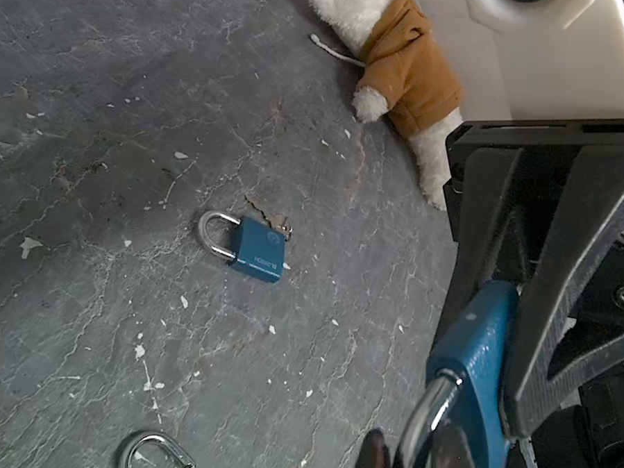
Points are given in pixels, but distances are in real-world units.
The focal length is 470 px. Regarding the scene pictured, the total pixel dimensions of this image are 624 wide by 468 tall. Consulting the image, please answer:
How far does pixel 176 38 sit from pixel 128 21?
3.7 centimetres

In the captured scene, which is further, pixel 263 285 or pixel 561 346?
pixel 263 285

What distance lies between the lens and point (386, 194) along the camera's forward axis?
1.662ft

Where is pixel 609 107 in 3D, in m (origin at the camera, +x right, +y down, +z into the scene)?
(0.100, -0.039, 0.136)

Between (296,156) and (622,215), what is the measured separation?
13.43 inches

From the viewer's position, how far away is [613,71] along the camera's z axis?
12.6 cm

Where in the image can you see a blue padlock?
(473, 357)

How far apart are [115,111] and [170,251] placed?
0.10m

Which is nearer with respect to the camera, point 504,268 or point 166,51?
point 504,268

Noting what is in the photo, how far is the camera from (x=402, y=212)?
1.675 feet

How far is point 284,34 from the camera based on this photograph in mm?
514

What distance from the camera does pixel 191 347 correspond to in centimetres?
29.9

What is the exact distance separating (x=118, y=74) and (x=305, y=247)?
0.17 metres

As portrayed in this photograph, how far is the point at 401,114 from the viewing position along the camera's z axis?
1.816ft

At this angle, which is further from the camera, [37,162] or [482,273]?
[37,162]

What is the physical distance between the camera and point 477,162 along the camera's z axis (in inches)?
5.93

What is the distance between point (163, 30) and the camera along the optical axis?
0.40 metres

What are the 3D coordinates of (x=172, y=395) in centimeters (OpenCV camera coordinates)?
(-7.0, 8.0, 28.1)
